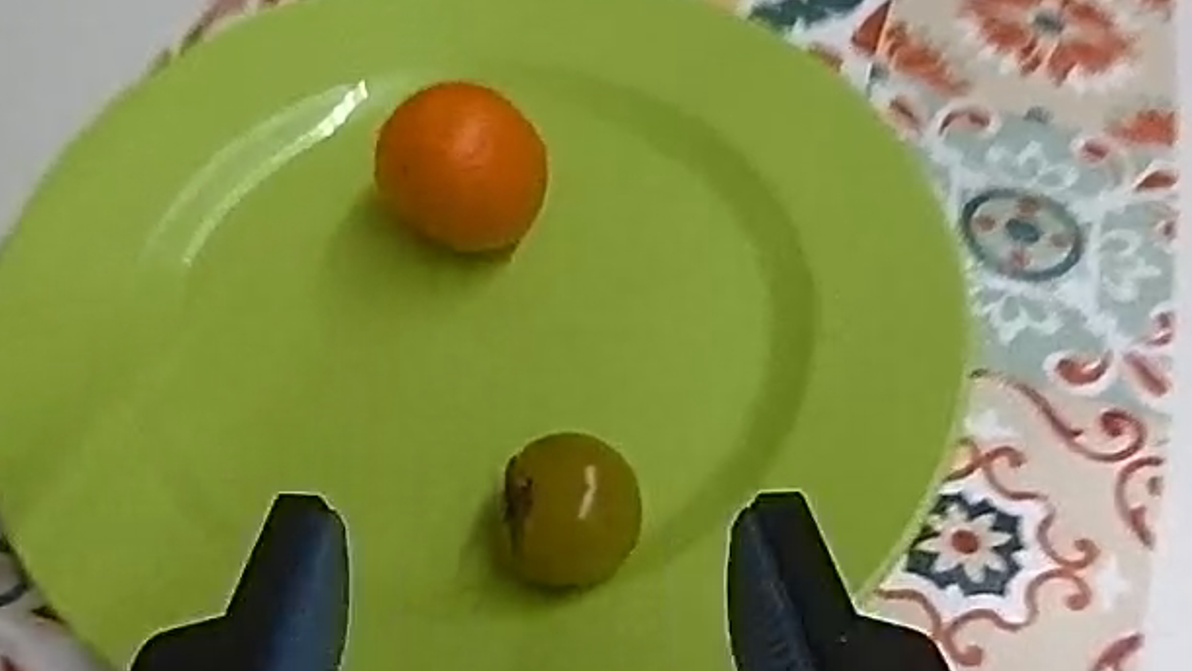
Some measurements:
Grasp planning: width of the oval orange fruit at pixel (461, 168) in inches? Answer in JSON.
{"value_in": 1.6}
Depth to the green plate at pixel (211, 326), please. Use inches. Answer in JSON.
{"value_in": 10.8}
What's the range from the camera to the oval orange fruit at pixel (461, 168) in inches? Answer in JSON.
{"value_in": 10.5}
